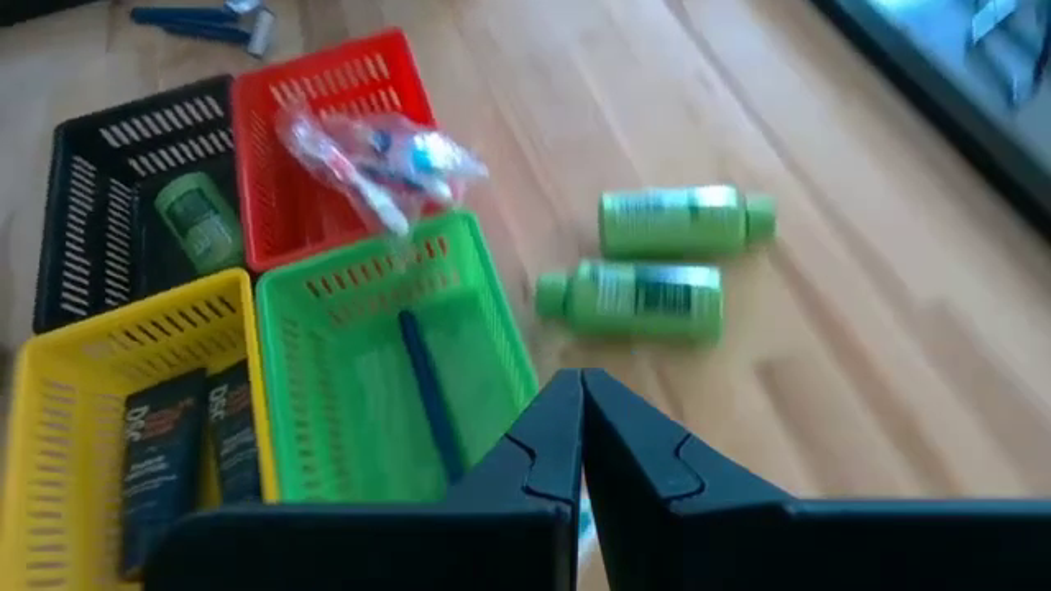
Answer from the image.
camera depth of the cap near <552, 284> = 29 cm
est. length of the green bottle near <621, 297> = 10 cm
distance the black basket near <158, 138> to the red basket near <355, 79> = 14 cm
